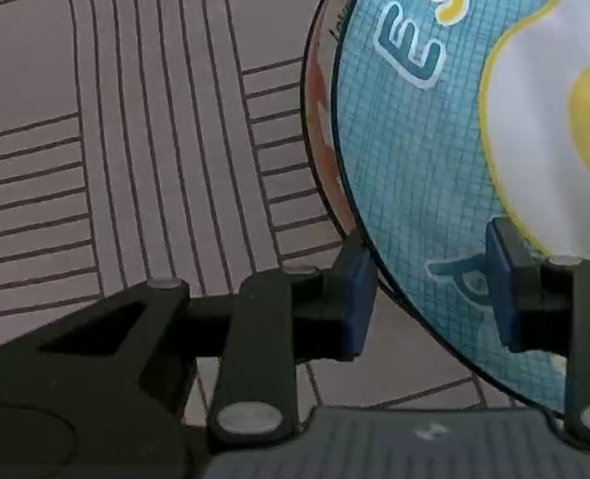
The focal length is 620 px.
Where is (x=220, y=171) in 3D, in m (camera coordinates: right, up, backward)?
(-0.031, 0.028, -0.258)

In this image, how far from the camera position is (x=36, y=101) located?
27.6 cm

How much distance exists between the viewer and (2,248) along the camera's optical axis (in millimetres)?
261

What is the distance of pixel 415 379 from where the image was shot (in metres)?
0.231

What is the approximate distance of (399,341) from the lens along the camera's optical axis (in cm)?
23.4

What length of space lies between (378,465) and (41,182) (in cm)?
24.4

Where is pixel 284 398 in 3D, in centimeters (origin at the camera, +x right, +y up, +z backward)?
(-0.2, -1.9, -7.3)

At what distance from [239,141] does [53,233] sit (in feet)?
0.305

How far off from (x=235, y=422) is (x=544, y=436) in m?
0.034

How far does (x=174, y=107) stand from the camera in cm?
26.8

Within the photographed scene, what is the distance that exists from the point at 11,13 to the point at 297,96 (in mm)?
160

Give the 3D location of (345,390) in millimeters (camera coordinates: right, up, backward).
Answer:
(17, -58, -232)

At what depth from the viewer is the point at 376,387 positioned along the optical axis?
232mm

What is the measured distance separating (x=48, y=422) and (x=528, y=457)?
5.3 centimetres

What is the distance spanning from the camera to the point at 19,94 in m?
0.277

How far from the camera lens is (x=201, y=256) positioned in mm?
251

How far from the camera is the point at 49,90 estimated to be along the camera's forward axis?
0.905 ft
